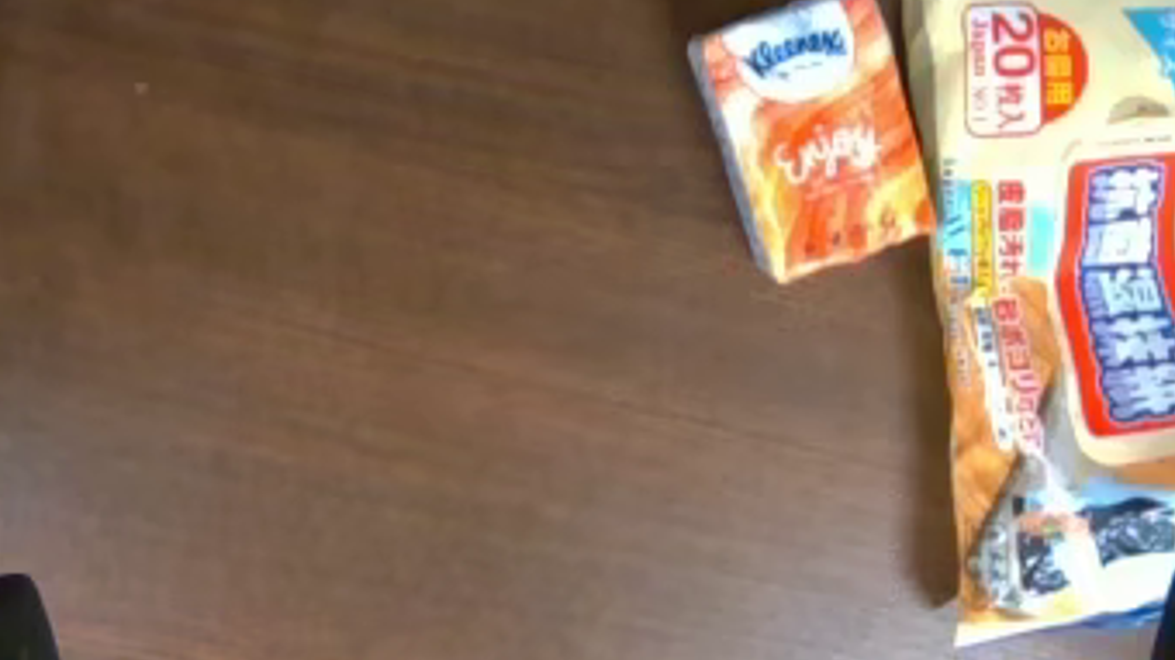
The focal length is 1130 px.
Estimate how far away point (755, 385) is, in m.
0.35
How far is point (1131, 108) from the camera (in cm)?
32.4
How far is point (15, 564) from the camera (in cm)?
32.9
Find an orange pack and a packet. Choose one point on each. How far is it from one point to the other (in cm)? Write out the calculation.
Orange pack: pixel (800, 81), depth ≈ 31.1 cm
Packet: pixel (1121, 46), depth ≈ 31.9 cm
Difference in the image plane ≈ 9.4 cm
Depth difference = 31.9 - 31.1 = 0.8 cm
Total distance = √(difference in the image plane² + depth difference²) = √(9.4² + 0.8²) = 9.4 cm
